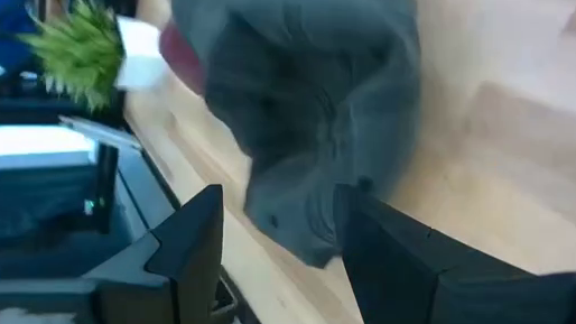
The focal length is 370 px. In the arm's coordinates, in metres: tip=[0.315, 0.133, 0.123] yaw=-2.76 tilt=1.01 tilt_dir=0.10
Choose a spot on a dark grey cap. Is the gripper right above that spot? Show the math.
Dark grey cap: at (308, 110)
Going straight down, the gripper lands at: (497, 163)
Offset right in the image ≈ -0.116 m
Offset up in the image ≈ 0.024 m
Image right, in the arm's axes = (cos(yaw), sin(yaw)) = (cos(-2.76), sin(-2.76)) = (-0.928, -0.372)
Image up, in the arm's axes = (-sin(yaw), cos(yaw)) = (0.372, -0.928)
Move = offset right · image right + offset up · image up = -0.116 · (-0.928, -0.372) + 0.024 · (0.372, -0.928) = (0.117, 0.021) m
Goal = tip + move = (0.315, 0.133) + (0.117, 0.021) = (0.432, 0.154) m
Distance to move = √(0.117² + 0.021²) = 0.119 m
Lined up (within 0.02 m)? 0.119 ≥ 0.02, so no
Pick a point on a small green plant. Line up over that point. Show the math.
Small green plant: at (79, 44)
Going straight down, the gripper lands at: (497, 163)
Offset right in the image ≈ -0.396 m
Offset up in the image ≈ 0.096 m
Image right, in the arm's axes = (cos(yaw), sin(yaw)) = (cos(-2.76), sin(-2.76)) = (-0.928, -0.372)
Image up, in the arm's axes = (-sin(yaw), cos(yaw)) = (0.372, -0.928)
Move = offset right · image right + offset up · image up = -0.396 · (-0.928, -0.372) + 0.096 · (0.372, -0.928) = (0.403, 0.058) m
Goal = tip + move = (0.315, 0.133) + (0.403, 0.058) = (0.718, 0.191) m
Distance to move = √(0.403² + 0.058²) = 0.407 m
Already lined up (within 0.02 m)? 0.407 ≥ 0.02, so no
